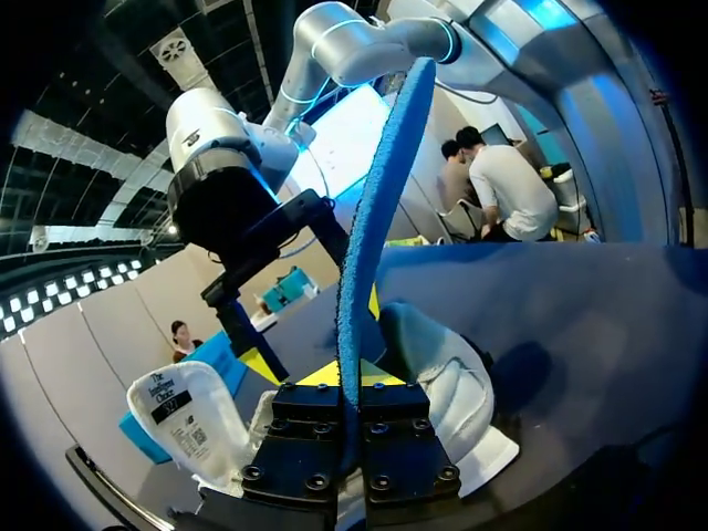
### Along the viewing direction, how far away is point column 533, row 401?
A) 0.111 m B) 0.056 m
A

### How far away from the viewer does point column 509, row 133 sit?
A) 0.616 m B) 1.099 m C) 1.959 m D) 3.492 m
C

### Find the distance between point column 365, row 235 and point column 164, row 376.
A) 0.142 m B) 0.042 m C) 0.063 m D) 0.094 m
A

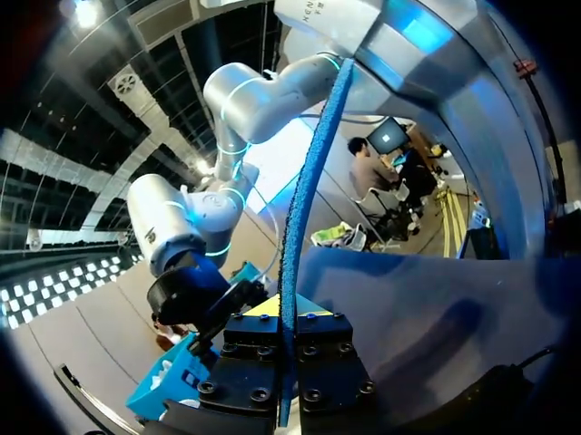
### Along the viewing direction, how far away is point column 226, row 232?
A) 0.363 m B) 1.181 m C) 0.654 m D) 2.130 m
A

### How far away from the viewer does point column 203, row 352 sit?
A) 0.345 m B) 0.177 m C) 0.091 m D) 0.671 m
B

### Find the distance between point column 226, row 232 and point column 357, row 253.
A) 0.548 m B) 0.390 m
B

